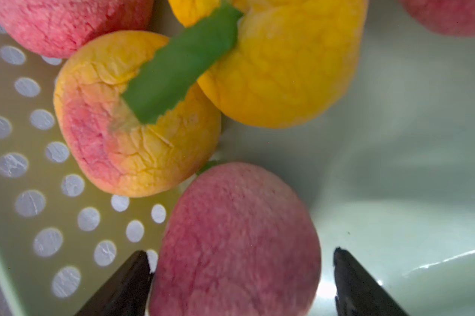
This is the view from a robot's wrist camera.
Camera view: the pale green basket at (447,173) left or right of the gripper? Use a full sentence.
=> The side of the gripper that the pale green basket at (447,173) is on is the right.
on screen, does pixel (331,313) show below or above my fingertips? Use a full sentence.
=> Pixel (331,313) appears below the fingertips in the camera image.
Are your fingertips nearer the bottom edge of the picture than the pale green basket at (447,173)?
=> Yes.
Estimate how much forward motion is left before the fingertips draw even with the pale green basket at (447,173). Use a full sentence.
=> Projected onto the approach axis, the distance from the fingertips to the pale green basket at (447,173) comes to 1.8cm.
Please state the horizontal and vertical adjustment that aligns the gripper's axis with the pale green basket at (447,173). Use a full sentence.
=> The alignment correction needed for the pale green basket at (447,173) in the end effector's frame is 8.1cm to the right and 2.6cm up.
